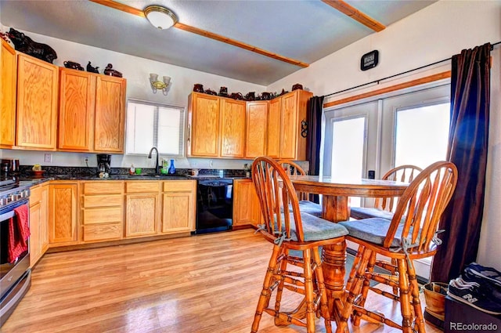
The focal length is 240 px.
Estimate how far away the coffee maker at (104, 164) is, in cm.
327.3
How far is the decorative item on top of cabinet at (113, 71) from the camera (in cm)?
323.8
